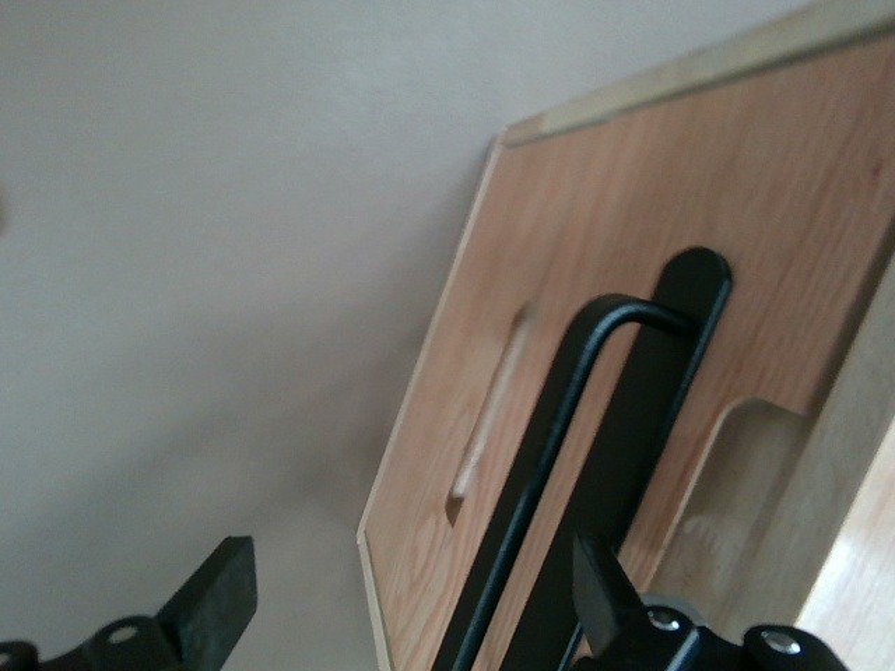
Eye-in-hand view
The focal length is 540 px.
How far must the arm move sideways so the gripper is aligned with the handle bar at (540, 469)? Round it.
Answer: right by 4 centimeters
